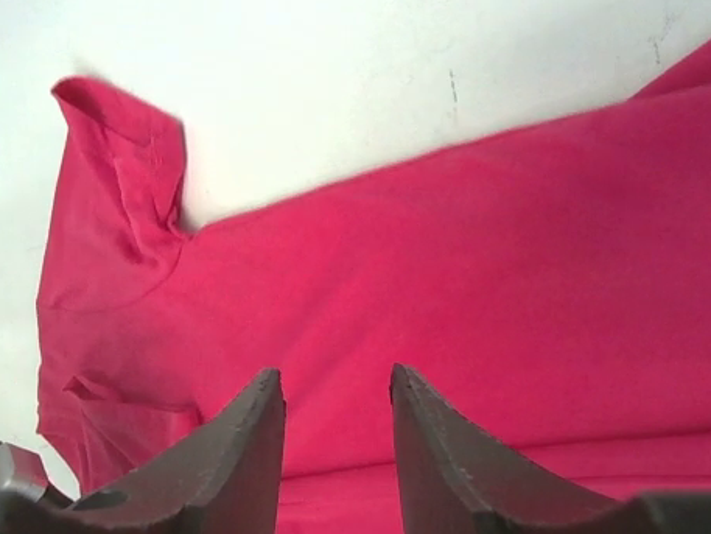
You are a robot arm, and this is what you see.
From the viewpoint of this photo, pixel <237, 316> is 0.39 metres away.
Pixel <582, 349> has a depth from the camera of 0.28 metres.
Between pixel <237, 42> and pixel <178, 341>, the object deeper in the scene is pixel <178, 341>.
